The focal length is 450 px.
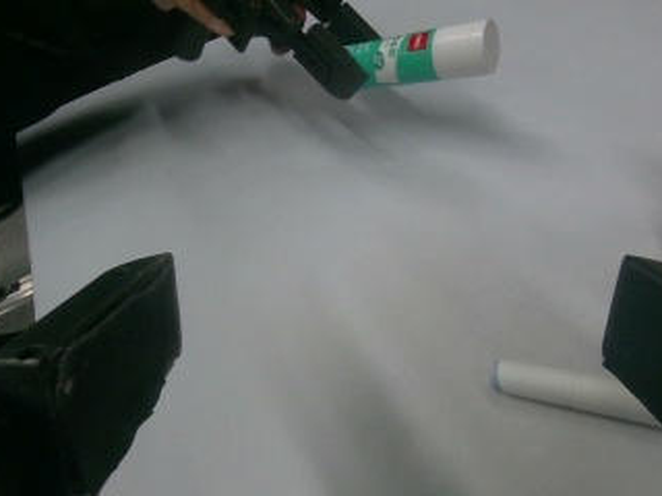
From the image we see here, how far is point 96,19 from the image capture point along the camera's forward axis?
0.916 ft

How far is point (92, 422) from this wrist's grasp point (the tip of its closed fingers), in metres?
0.069

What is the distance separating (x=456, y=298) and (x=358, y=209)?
7.9 cm

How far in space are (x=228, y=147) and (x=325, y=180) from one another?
3.50 inches

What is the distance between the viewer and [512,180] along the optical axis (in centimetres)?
24.3

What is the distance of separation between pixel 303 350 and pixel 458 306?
0.238 feet

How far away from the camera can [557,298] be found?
0.192m

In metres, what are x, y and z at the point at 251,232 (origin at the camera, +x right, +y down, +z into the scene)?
(-0.046, -0.009, 0.261)

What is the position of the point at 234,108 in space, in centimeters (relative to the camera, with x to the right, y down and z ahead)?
(-7.6, -11.0, 35.7)

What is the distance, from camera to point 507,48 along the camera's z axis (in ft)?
1.078

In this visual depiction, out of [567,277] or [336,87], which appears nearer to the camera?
[567,277]

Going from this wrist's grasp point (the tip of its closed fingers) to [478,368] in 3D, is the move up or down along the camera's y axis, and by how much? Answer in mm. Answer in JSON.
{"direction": "down", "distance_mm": 41}

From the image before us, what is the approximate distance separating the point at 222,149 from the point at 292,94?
2.96 inches

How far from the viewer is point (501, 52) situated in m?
0.328

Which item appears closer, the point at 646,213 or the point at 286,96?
the point at 646,213

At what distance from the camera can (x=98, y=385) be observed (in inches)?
2.48

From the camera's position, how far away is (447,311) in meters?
0.200

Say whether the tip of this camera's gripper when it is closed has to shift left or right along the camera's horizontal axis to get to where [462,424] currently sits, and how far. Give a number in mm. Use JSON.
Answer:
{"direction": "right", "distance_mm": 37}

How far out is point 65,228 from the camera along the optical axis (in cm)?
30.4

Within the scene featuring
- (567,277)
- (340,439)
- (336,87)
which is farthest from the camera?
(336,87)

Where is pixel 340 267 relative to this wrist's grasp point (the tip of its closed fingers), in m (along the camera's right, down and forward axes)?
(-0.007, 0.002, 0.118)

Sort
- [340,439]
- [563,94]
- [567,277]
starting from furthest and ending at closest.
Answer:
[563,94]
[567,277]
[340,439]

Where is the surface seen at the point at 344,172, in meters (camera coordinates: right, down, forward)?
(0.009, -0.046, 0.277)

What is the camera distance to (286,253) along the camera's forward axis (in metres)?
0.245

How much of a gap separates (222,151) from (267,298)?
139 millimetres

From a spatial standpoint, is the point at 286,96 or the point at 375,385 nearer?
the point at 375,385

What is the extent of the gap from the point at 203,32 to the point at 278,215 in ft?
0.458
